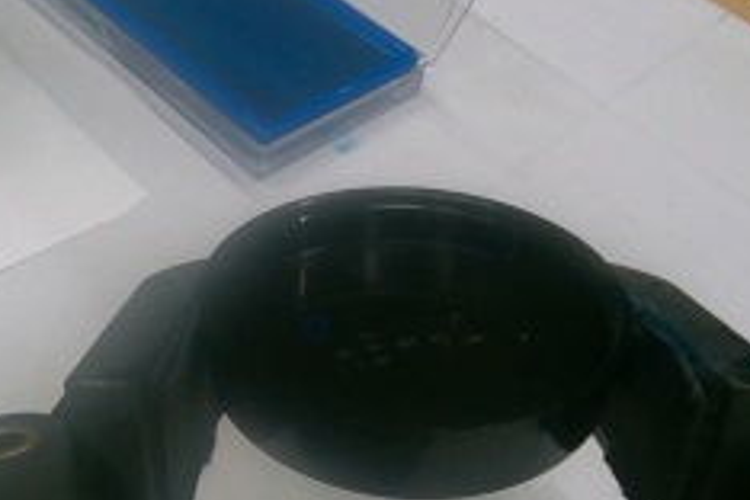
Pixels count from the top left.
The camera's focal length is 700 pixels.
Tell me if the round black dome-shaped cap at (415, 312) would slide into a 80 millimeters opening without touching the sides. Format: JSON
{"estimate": true}
